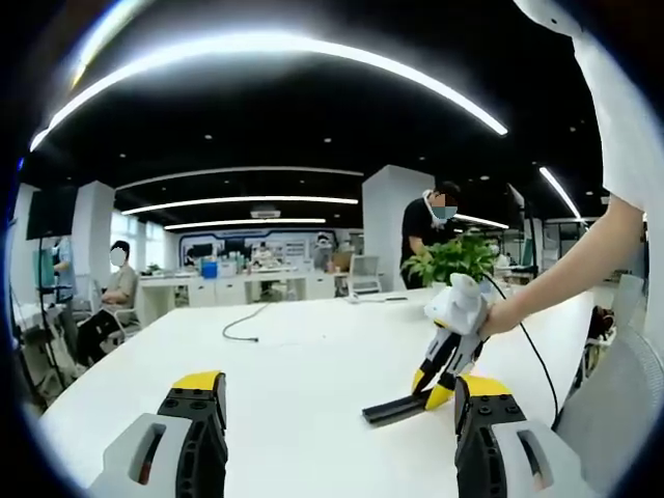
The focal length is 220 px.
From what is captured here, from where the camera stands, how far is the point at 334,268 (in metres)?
2.953

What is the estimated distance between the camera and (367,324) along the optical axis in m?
0.743

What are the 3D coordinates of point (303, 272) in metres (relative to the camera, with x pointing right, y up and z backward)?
(-0.514, -0.048, -2.732)

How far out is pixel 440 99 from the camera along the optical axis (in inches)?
64.15

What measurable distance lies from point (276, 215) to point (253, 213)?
1.761 ft

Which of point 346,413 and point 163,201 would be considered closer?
point 346,413

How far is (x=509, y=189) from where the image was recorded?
4.083 feet

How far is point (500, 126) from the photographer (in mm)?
1675

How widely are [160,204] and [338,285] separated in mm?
4410

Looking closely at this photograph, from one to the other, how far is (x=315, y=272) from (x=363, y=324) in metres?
2.042

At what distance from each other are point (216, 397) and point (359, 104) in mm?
2527

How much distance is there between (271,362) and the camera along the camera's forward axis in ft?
1.491

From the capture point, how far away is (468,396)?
77 mm

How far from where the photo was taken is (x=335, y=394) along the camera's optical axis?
1.102 feet

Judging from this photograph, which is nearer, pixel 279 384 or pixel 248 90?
pixel 279 384

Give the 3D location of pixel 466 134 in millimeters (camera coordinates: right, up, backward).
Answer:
(1590, 1751, -2149)

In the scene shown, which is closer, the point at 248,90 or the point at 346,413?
the point at 346,413

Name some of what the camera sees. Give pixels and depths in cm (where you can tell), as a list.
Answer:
- thin dark cable [224,332]
- potted plant [465,259]: 67.4 cm
- white table [289,353]: 51.0 cm
- black remote control [392,409]: 26.8 cm
